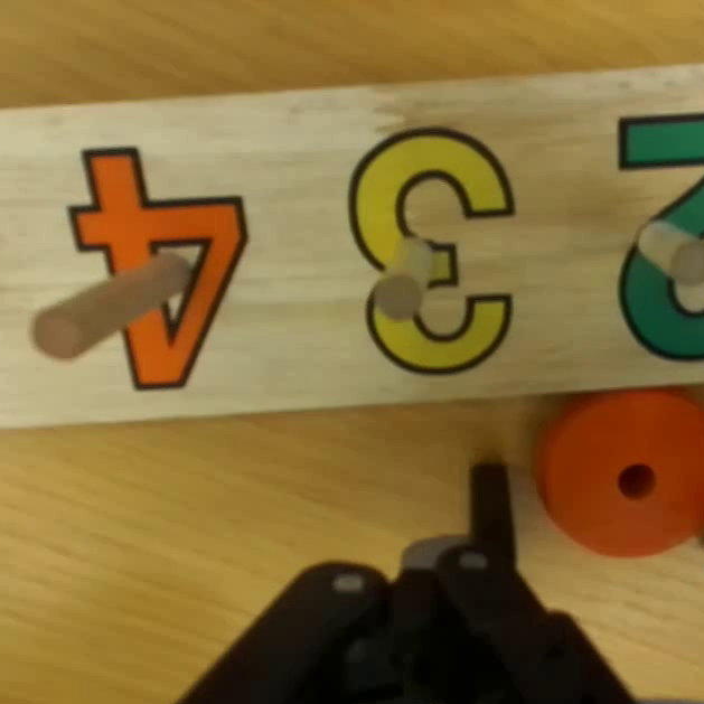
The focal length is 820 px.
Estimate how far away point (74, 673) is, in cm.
18.2
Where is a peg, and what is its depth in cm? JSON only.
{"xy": [401, 290], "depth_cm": 10.9}
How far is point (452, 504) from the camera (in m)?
0.169
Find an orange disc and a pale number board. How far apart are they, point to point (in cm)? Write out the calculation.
Orange disc: at (634, 441), depth ≈ 15.3 cm
Pale number board: at (544, 257), depth ≈ 13.8 cm
Difference in the image plane ≈ 3.6 cm
Depth difference = 15.3 − 13.8 = 1.5 cm
Distance = √(difference in the image plane² + depth difference²) = √(3.6² + 1.5²) = 3.9 cm
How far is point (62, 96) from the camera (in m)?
0.138
